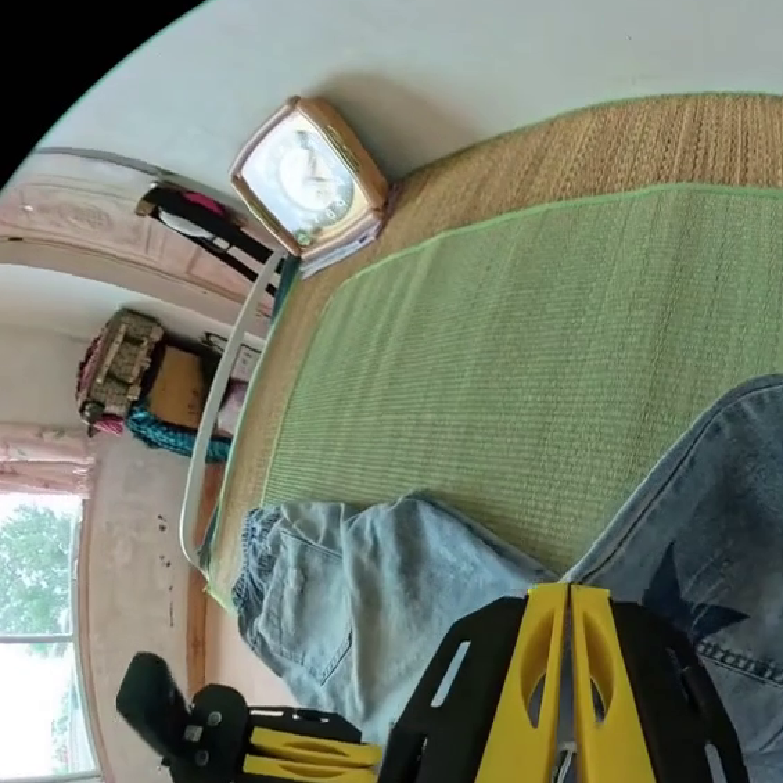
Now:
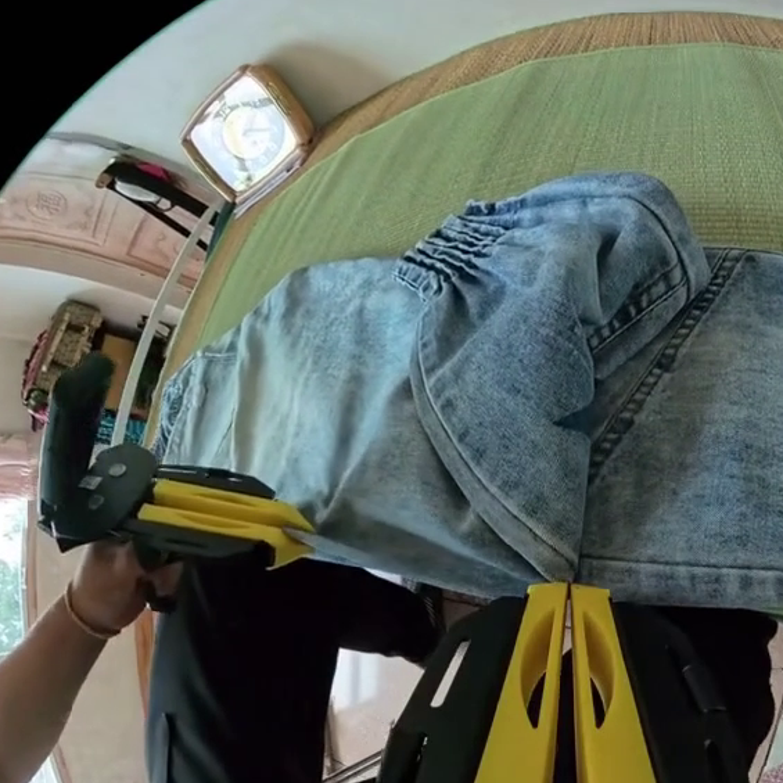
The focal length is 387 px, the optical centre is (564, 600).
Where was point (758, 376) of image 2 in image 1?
out of view
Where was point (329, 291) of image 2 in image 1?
[450, 564]
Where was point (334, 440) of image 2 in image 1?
hidden
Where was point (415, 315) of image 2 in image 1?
hidden
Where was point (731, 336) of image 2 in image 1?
out of view
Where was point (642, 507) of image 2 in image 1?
out of view
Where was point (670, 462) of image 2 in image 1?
out of view
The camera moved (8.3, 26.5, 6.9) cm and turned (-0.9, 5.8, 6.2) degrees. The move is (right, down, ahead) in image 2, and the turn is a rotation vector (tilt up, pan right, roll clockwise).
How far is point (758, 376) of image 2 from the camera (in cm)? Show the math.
Same point in image 1: out of view, so can't triangulate
Estimated depth ≈ 15.9 cm
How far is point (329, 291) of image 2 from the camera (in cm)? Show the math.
Same point in image 1: (450, 564)
Lens distortion: too large to triangulate
Estimated depth ≈ 25.5 cm
